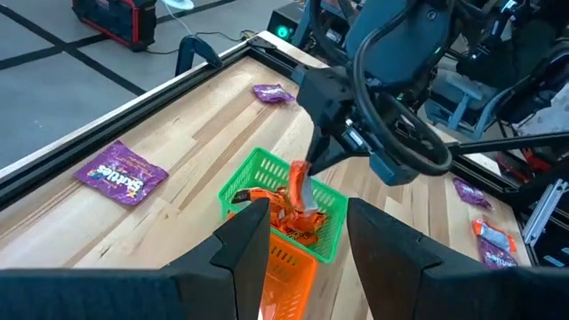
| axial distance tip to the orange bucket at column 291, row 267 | 17 centimeters |
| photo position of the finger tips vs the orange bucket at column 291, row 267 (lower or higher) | higher |
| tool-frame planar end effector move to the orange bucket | 1 centimeter left, then 17 centimeters down |
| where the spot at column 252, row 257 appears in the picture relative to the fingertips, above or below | below |
